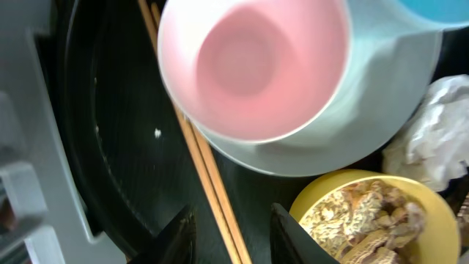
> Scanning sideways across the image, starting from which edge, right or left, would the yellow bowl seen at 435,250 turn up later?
left
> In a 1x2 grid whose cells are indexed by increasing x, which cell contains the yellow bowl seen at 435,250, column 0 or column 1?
column 1
